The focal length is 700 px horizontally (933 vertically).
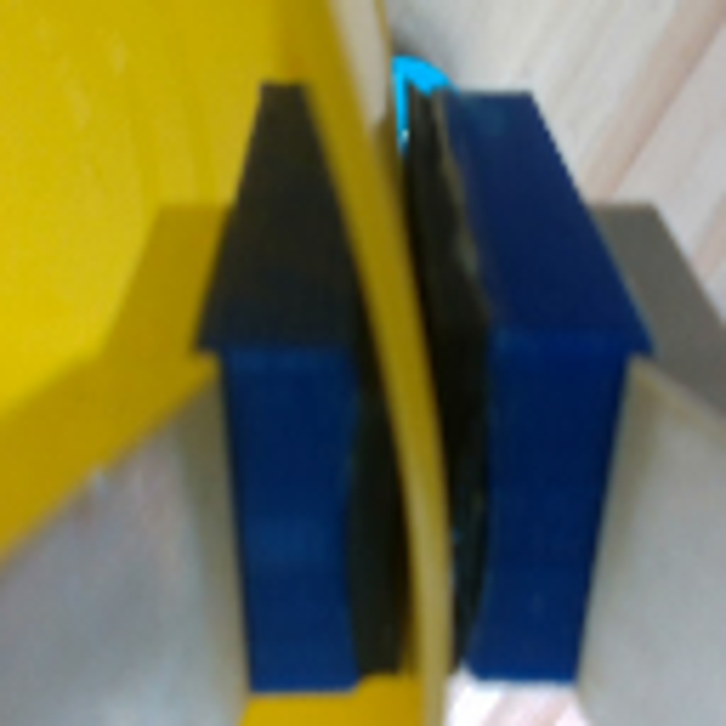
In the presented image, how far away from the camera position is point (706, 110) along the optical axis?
48.7 cm

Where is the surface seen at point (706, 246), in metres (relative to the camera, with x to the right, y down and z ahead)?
(0.253, -0.063, 0.523)

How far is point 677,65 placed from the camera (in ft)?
1.554

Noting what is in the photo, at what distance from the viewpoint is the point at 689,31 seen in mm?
467

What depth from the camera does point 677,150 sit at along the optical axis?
1.621 feet

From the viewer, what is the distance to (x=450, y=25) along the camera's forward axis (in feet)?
1.463

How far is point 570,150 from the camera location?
1.589 feet

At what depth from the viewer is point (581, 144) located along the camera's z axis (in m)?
0.484

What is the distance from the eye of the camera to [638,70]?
0.471 meters

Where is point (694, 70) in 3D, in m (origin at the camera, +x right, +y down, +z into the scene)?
(0.223, -0.147, 0.477)

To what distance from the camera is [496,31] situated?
1.477 feet

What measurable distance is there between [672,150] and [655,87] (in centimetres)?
3.7

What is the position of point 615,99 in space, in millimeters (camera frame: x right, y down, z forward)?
(169, -132, 476)
